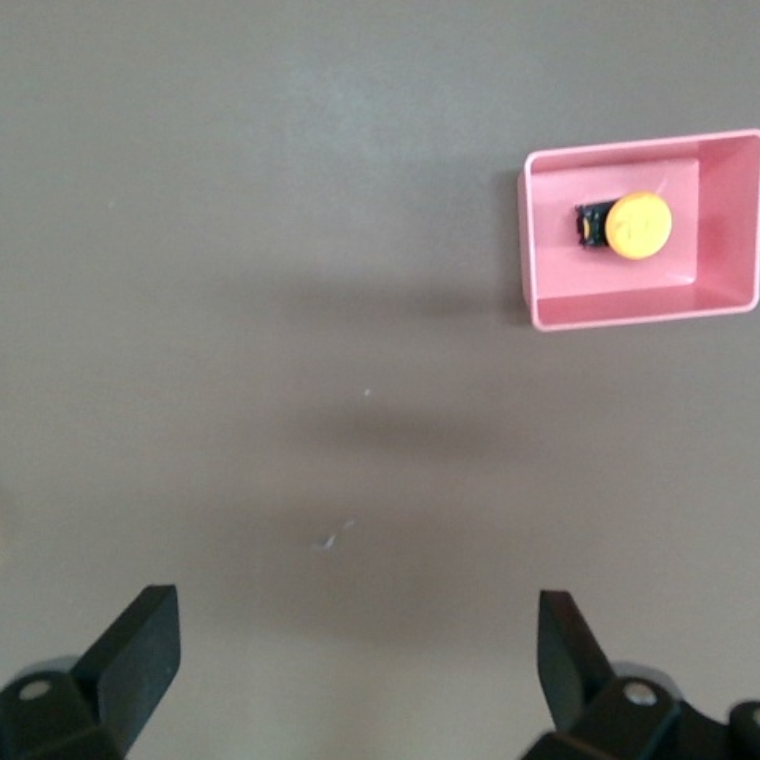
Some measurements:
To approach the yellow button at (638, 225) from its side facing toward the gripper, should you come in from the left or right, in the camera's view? Left.
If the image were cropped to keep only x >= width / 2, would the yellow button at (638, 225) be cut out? No.
